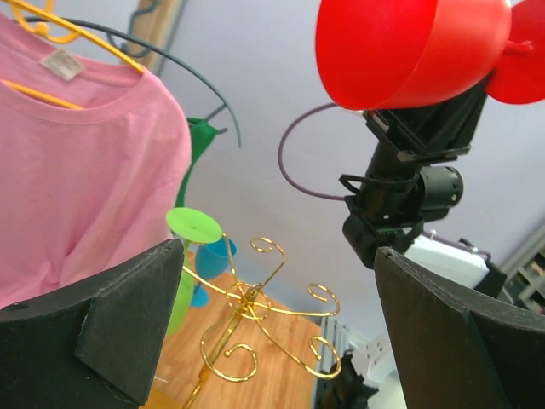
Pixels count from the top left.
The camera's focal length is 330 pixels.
1. How far is the point at [380, 317] from me, looking through this camera in metres?
0.957 m
2. How far is the point at [166, 210] from me, looking through this camera in metres?
0.488 m
3. How far is the point at [462, 62] from me, looking through this camera in metres?
0.151 m
4. How far is the point at [147, 334] from me, looking through this camera in metres?
0.113 m
5. How far is the point at [527, 208] from me, looking through this camera in metres?
0.773 m
6. How far is the point at [284, 301] from me, looking through this camera in metres?
0.994 m
7. What's the as-the-crow-flies distance from the point at [284, 301] to the point at [380, 317] in metres?
0.280 m
8. how far the point at [462, 62] from the point at [527, 208]
(Unit: metres)
0.802 m
